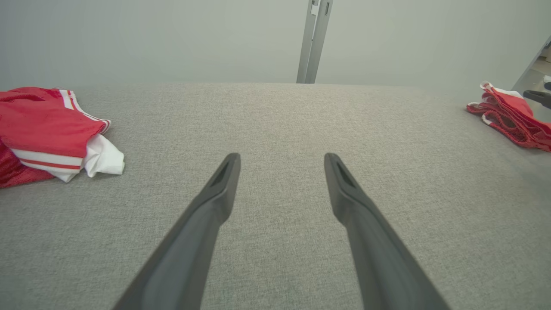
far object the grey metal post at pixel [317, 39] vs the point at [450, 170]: grey metal post at pixel [317, 39]
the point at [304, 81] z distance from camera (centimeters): 77.6
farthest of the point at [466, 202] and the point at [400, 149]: point at [400, 149]
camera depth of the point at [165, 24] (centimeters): 57.8
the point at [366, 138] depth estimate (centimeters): 29.8
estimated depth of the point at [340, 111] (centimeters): 35.4
